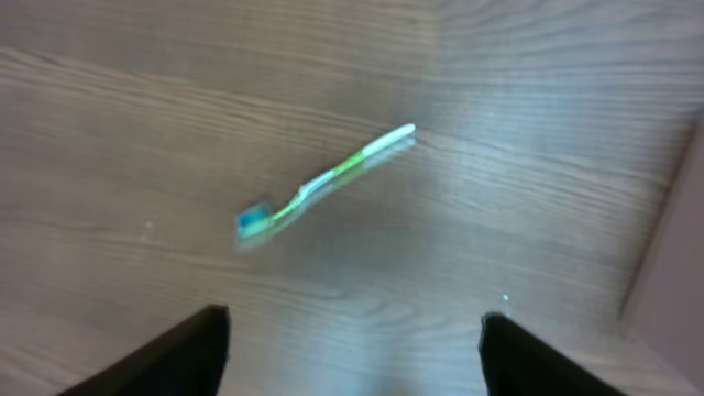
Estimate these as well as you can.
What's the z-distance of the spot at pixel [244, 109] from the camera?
roughly 12.6 inches
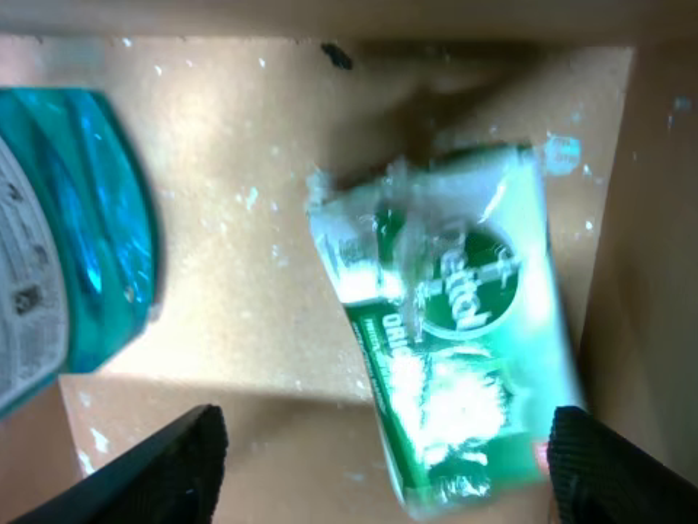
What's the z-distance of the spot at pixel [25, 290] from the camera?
roughly 4.2 inches
